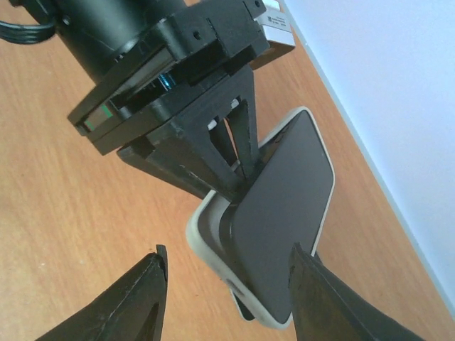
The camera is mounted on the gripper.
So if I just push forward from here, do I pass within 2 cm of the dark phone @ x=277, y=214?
no
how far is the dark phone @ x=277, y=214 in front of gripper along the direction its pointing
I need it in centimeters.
5.3
